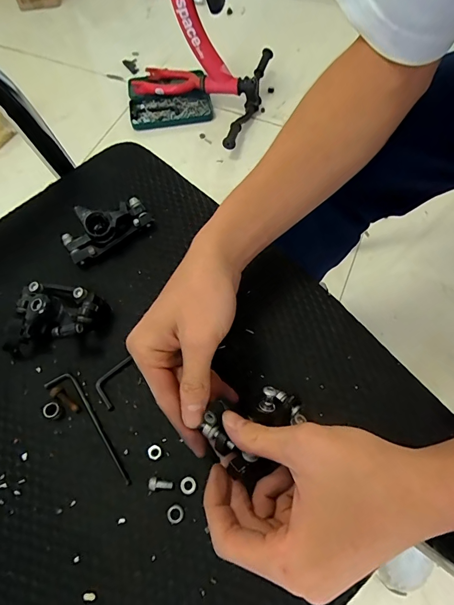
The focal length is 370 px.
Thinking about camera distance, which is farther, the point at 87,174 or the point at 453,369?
the point at 453,369

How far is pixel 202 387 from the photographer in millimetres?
246

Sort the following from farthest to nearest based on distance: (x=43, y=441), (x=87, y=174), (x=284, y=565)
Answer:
(x=87, y=174) > (x=43, y=441) > (x=284, y=565)

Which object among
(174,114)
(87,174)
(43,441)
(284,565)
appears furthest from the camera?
(174,114)

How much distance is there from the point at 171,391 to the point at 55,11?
1680 millimetres

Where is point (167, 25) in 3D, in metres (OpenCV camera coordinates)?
(-0.212, -0.997, 1.327)

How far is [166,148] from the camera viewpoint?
3.634 ft

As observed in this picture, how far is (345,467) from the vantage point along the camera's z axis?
0.629 ft

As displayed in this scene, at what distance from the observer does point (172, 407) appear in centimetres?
25.0

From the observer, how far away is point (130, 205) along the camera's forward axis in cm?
37.1

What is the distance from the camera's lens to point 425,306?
2.832ft

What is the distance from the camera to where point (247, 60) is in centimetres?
111.5

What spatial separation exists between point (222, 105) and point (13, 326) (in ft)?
3.353

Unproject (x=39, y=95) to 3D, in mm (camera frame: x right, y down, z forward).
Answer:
(-657, -724, 1295)

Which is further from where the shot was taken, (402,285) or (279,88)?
(279,88)

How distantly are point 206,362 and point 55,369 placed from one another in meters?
0.165

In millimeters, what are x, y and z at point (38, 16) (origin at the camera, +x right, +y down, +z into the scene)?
(-659, -998, 1288)

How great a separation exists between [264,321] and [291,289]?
0.140 feet

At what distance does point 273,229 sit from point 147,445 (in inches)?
7.81

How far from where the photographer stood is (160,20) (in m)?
1.362

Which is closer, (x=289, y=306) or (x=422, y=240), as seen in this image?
(x=289, y=306)

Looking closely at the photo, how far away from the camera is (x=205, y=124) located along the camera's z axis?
1.112m

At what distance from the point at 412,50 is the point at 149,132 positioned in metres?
0.959
